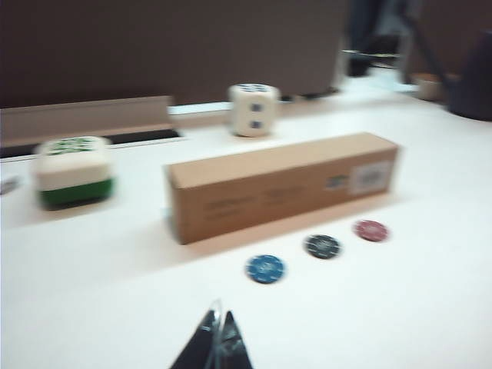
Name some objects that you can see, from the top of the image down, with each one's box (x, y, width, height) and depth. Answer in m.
1. black kettle: [397, 1, 95, 120]; 0.761 m
2. white dice: [228, 84, 52, 53]; 0.624 m
3. brown cardboard box: [168, 133, 230, 111]; 0.358 m
4. red poker chip: [354, 220, 34, 21]; 0.397 m
5. black poker chip: [304, 234, 37, 25]; 0.369 m
6. blue poker chip: [246, 254, 38, 30]; 0.337 m

